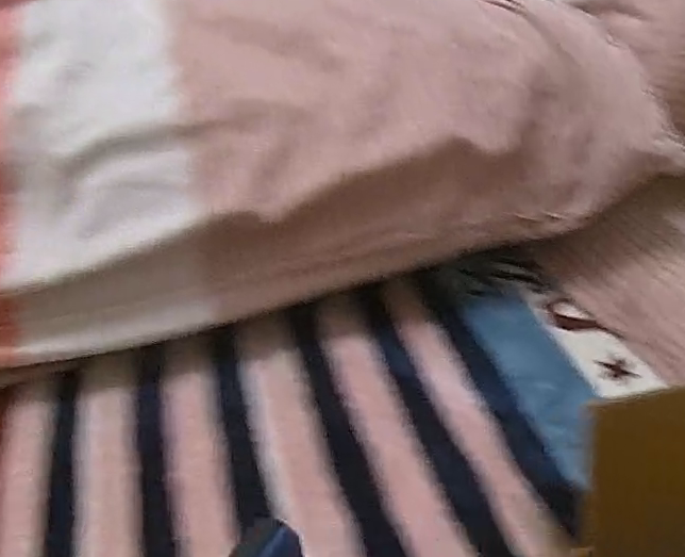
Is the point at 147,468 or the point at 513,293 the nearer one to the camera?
the point at 147,468

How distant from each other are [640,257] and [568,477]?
0.814 feet

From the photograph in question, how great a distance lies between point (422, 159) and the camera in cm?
52.8

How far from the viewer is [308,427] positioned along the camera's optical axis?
47.0 centimetres

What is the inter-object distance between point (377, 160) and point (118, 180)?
0.688 ft

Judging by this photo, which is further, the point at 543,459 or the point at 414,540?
the point at 543,459

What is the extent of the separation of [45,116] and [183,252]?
0.177 metres

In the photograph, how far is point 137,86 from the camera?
536 mm

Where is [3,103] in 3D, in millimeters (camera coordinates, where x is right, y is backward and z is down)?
(-310, -510, -154)

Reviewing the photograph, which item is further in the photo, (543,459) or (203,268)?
(203,268)

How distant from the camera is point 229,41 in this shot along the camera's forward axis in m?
0.592

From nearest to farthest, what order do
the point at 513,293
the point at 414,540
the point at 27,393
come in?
the point at 414,540 < the point at 27,393 < the point at 513,293

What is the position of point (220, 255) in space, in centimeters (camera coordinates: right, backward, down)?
(-9.7, -51.0, -1.9)

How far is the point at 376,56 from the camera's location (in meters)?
0.567

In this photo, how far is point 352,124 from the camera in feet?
1.765

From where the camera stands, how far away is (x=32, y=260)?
0.475m

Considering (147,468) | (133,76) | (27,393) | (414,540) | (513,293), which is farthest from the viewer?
(513,293)

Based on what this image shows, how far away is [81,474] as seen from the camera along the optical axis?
1.398ft

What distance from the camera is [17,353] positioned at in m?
0.476

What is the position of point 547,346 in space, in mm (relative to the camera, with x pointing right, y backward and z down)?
(179, -551, 60)

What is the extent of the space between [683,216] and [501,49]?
257mm

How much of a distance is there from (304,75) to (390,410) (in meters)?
0.300

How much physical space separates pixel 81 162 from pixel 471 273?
1.283 feet
